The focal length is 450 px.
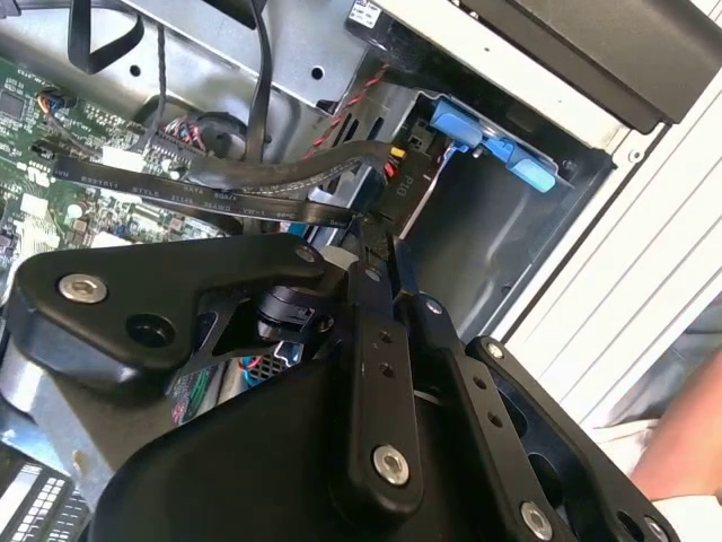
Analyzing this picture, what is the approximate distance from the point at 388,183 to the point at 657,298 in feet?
1.15

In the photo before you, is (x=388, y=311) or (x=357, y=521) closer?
(x=357, y=521)

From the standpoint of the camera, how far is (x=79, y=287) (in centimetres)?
7.0

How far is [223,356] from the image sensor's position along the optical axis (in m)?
0.10

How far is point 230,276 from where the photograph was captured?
91 millimetres

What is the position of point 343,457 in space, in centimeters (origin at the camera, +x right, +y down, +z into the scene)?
(-0.2, 2.7, 6.3)

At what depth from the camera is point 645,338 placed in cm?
40.6

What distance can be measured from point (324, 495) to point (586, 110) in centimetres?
12.9

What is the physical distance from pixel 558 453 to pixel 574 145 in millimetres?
102

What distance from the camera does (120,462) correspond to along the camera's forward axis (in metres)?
0.06

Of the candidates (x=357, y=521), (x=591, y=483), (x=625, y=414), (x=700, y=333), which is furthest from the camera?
(x=700, y=333)

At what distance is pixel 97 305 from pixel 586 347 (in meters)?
0.42

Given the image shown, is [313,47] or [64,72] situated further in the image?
[64,72]

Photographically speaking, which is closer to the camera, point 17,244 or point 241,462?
point 241,462

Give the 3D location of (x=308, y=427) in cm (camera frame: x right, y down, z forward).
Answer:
(-0.9, 2.6, 7.3)

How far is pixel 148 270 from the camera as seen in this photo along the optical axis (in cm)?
8.1

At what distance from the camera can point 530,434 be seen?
0.329 ft

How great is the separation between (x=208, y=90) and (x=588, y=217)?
22.0cm

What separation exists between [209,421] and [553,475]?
7.2 cm

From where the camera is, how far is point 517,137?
14.8 centimetres

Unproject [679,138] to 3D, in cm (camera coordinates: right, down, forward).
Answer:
(23.3, -9.6, 32.2)

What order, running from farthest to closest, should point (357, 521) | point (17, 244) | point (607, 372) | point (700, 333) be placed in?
1. point (700, 333)
2. point (607, 372)
3. point (17, 244)
4. point (357, 521)

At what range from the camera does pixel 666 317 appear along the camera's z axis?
0.40 metres
